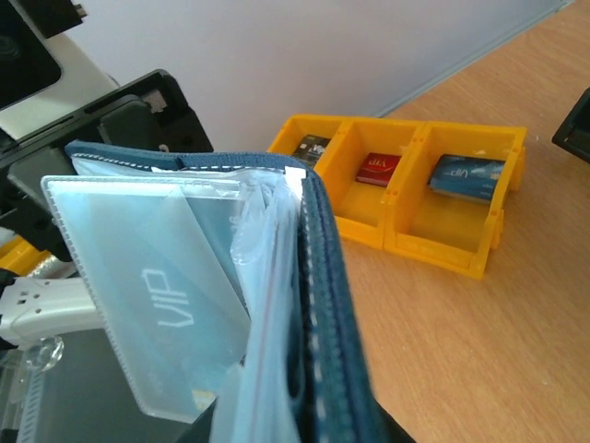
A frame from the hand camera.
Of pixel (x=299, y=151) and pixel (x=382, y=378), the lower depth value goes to pixel (x=382, y=378).
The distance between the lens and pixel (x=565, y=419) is 0.33 m.
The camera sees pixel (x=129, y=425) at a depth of 0.52 m.
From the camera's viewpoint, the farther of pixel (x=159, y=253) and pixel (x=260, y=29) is pixel (x=260, y=29).
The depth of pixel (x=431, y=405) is 0.38 m.
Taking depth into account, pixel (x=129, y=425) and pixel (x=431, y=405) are 0.42 m apart.
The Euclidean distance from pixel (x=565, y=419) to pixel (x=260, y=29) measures 0.60 m.
